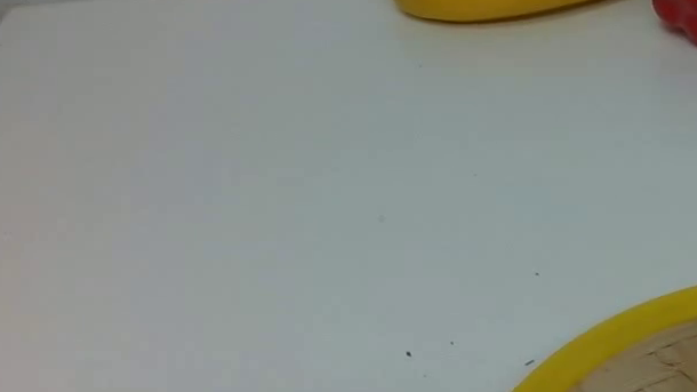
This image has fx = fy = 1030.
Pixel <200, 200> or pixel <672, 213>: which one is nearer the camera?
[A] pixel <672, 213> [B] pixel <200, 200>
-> [A] pixel <672, 213>
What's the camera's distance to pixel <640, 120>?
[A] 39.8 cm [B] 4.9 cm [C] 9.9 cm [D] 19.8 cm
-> [A] 39.8 cm
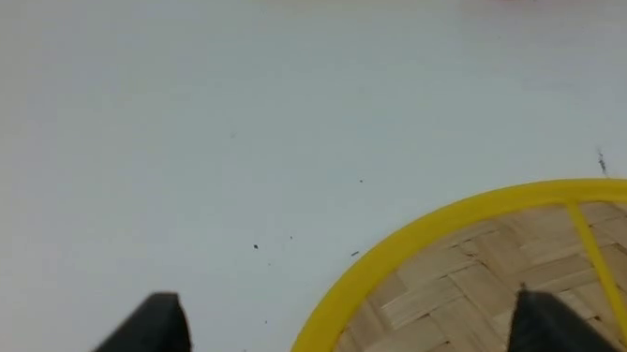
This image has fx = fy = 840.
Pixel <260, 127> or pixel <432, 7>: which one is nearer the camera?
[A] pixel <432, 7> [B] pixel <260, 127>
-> [B] pixel <260, 127>
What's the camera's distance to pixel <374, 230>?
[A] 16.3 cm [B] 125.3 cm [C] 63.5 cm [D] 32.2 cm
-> [D] 32.2 cm
